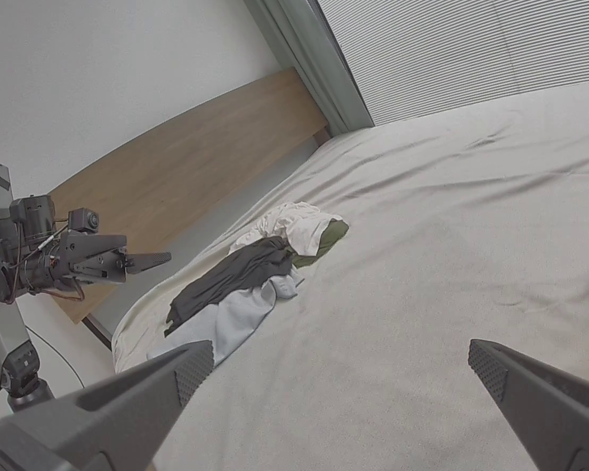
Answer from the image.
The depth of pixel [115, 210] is 91.4 cm.
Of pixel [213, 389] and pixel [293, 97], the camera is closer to pixel [213, 389].
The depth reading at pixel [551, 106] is 55.6 cm.
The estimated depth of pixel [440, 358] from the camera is 29.0 cm.
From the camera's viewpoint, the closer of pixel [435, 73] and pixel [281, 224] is pixel [281, 224].
